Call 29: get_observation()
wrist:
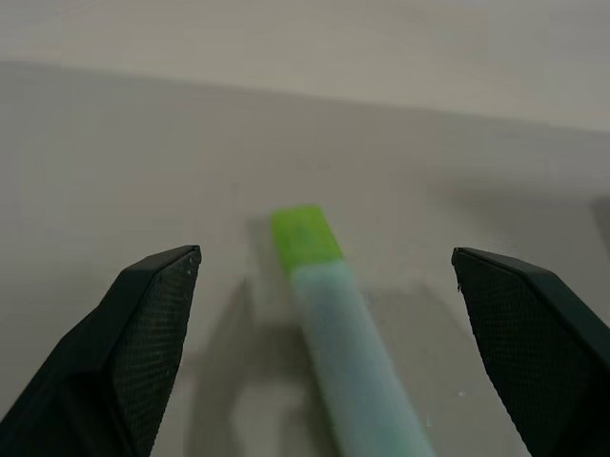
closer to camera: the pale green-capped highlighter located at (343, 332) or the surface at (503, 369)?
the surface at (503, 369)
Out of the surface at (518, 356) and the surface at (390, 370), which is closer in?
the surface at (518, 356)
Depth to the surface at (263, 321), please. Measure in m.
0.128 m
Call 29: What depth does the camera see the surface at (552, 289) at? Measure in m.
0.070 m
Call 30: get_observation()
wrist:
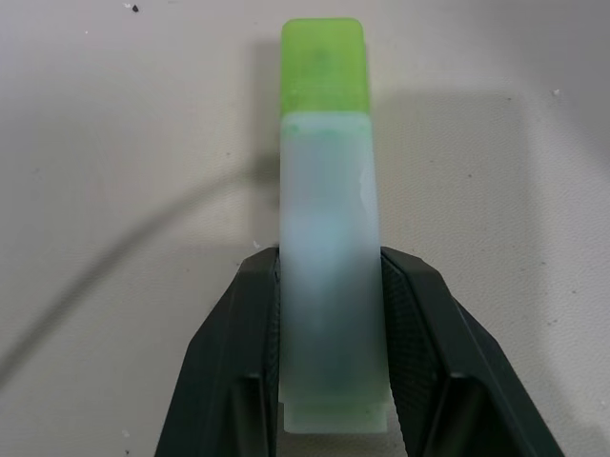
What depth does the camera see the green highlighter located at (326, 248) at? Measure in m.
0.090 m
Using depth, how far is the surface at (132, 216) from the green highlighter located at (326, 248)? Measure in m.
0.060 m
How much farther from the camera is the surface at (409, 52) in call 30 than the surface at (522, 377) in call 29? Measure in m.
0.043 m
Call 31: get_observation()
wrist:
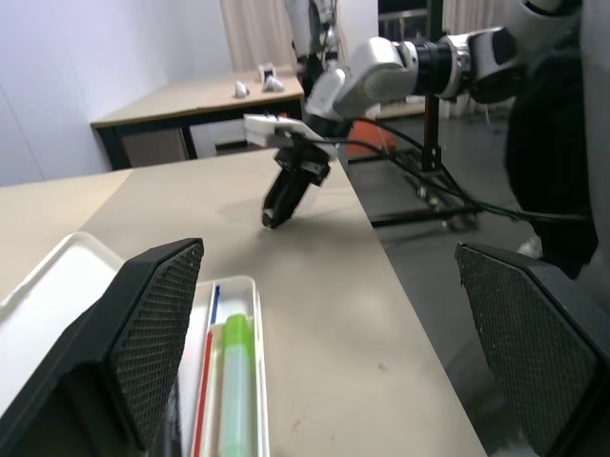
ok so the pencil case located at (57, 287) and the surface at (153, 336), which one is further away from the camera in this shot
the pencil case located at (57, 287)
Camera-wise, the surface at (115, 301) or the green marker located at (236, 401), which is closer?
the surface at (115, 301)
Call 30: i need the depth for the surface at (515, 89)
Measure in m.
0.118 m
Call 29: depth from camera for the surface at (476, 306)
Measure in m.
0.092 m
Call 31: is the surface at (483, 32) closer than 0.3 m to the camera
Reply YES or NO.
NO
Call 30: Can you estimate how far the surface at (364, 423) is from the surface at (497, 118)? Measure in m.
0.096 m
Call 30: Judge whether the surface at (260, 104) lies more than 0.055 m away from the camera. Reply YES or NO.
YES
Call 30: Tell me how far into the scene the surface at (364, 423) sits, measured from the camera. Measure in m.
0.082 m
